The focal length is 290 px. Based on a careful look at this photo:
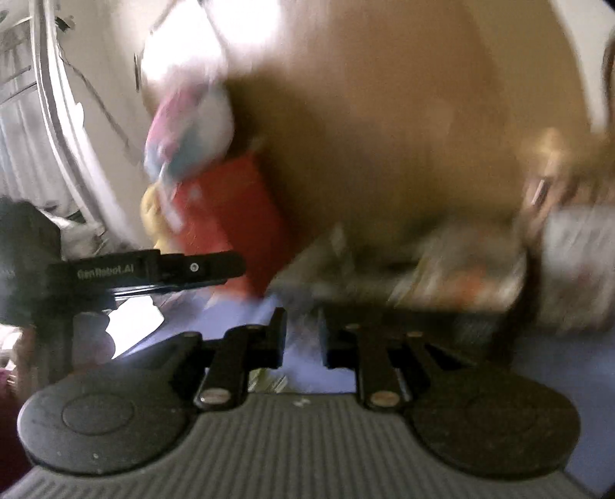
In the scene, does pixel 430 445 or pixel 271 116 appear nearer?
pixel 430 445

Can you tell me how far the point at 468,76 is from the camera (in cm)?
18.9

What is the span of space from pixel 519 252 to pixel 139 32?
29.71 inches

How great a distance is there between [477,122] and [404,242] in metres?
0.142

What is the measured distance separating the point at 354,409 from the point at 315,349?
210mm

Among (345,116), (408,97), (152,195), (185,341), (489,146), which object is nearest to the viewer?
(185,341)

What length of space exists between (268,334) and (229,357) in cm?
2.4

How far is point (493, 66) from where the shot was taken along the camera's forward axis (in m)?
0.168

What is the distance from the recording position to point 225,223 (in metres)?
0.365

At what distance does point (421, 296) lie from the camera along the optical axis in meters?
0.159

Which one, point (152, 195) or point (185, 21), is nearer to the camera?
point (185, 21)

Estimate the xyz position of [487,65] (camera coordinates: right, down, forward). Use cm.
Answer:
(16.1, -15.8, 17.0)

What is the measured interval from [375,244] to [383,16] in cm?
23.9

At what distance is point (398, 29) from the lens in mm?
197

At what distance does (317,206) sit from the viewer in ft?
1.321

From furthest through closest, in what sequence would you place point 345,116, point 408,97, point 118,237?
point 118,237 → point 345,116 → point 408,97

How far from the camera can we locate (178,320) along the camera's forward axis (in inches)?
16.98

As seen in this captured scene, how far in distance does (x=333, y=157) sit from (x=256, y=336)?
0.290m

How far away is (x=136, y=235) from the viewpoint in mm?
699

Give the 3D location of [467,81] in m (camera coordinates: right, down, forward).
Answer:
(0.149, -0.149, 0.192)

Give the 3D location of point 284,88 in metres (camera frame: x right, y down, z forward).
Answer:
(-0.021, -0.202, 0.323)

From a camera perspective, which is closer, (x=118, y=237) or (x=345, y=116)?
(x=345, y=116)

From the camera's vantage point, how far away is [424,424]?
0.147 ft
